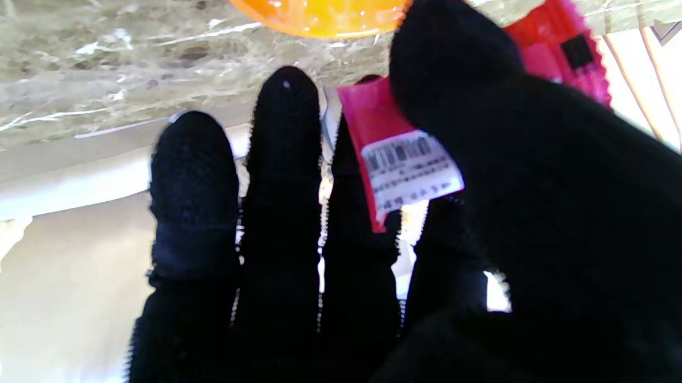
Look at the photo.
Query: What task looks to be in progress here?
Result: A small packet is being held, probably to pick it up or place it somewhere.
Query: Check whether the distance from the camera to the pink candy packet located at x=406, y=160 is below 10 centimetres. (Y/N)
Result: Y
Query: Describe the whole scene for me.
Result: A dark, fabric-covered hand with its fingers spread fills much of the view, with a shiny pink-red packet held near the thumb. A marble-patterned surface runs along the top with part of a bright orange object on it. The area behind and below is pale and overexposed.
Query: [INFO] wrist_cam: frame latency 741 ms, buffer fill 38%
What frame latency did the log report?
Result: The log reported a frame latency of 741 ms.
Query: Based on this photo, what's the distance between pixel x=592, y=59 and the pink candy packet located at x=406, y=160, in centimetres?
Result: 4.7
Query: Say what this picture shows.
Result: A black gloved-looking hand holds a small pink-red packet with a white barcode label, next to a marble-patterned surface with an orange object on it.
